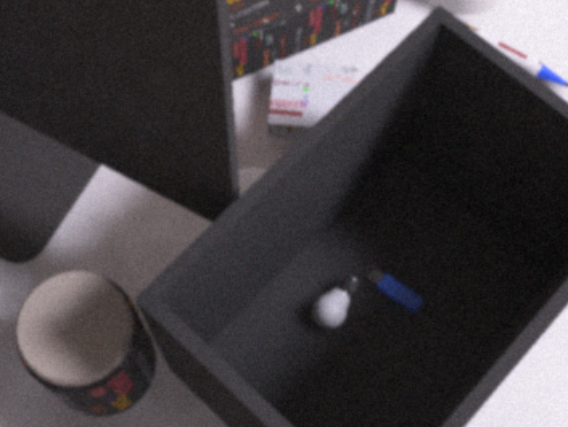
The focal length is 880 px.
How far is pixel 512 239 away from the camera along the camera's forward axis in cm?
78.5

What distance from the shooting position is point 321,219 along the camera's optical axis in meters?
0.77

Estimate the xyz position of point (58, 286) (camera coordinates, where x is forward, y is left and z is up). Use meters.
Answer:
(0.633, 0.163, -0.052)

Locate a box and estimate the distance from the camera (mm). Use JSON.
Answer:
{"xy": [304, 95], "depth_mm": 820}

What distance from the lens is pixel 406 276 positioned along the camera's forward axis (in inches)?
30.87

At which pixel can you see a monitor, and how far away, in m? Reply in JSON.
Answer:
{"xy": [10, 20], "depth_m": 0.515}

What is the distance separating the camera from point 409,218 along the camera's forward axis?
80.5cm

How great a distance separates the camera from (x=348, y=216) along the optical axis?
804 mm

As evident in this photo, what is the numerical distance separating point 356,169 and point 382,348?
15.6 cm

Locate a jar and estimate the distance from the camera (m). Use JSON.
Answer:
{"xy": [86, 344], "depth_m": 0.618}

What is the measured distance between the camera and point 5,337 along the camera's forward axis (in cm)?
75.9

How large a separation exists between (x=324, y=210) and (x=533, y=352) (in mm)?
220

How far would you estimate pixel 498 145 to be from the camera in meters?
0.69

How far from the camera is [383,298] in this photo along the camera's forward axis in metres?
0.78

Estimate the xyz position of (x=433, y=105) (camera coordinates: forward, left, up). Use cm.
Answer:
(71.7, -12.2, 8.8)
